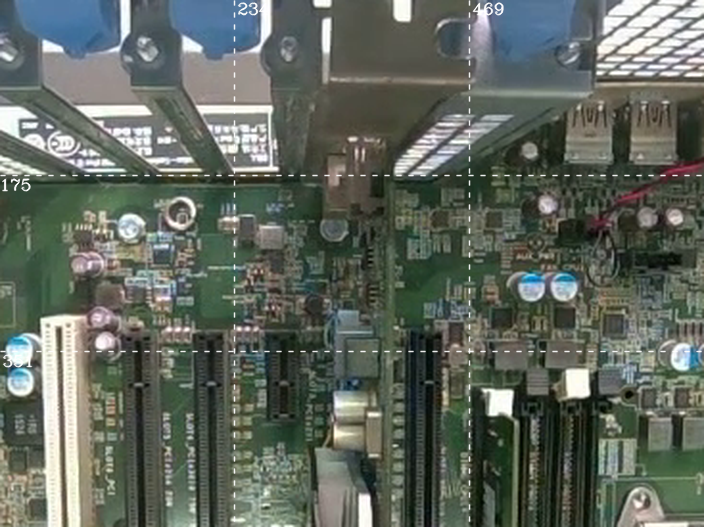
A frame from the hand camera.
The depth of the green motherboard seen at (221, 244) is 21.8 cm.
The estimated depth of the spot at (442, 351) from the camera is 22.1 cm.
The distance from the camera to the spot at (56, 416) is 20.2 cm.
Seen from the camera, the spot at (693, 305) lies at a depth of 22.9 cm.
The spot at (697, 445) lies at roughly 22.8 cm from the camera.
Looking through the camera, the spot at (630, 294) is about 22.7 cm away.
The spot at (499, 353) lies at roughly 22.2 cm from the camera.
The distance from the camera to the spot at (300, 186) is 22.0 cm.
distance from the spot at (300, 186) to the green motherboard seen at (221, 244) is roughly 2.8 cm
